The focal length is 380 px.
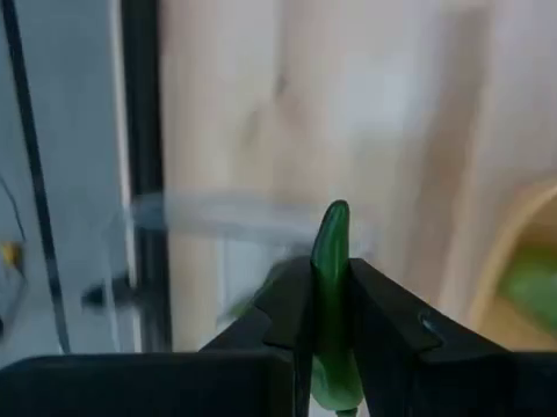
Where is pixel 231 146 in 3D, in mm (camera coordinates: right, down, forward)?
(-35, -47, 286)

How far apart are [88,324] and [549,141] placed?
1982 millimetres

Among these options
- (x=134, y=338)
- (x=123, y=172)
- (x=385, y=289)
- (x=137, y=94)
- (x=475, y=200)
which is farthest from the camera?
(x=134, y=338)

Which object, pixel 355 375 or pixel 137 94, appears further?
pixel 137 94

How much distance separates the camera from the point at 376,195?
0.253 meters

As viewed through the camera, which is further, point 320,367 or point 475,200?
point 475,200

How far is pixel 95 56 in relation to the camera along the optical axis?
1382mm

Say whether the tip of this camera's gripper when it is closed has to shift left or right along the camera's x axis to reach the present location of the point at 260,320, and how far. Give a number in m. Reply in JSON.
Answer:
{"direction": "left", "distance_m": 0.018}

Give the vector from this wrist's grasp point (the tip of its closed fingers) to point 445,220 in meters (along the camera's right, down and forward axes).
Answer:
(0.094, -0.012, 0.131)

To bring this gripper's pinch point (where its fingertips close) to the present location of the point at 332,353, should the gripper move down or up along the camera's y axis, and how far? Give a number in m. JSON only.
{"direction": "down", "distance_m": 0.018}

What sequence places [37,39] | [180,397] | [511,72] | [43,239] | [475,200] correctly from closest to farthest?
[180,397] < [511,72] < [475,200] < [37,39] < [43,239]

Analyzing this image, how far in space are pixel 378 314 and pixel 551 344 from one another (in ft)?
0.706

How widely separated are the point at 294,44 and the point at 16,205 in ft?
6.400

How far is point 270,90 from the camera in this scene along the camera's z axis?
26.3cm

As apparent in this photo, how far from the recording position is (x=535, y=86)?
204 millimetres

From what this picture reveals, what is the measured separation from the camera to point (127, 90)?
0.292 meters

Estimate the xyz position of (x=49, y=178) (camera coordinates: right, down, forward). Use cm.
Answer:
(-97.8, -12.6, 164.4)

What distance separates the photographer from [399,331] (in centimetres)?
6.4

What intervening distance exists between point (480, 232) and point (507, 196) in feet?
0.089

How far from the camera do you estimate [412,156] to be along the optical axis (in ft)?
0.781

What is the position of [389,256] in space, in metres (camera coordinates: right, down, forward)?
(0.078, 0.034, 0.260)

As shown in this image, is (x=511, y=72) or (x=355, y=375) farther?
(x=511, y=72)

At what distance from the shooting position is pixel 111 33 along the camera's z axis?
0.289 meters

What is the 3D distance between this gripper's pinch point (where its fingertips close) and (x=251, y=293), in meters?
0.211

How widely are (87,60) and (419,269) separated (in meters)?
1.515

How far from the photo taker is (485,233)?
0.761ft

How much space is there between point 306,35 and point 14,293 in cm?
225.6
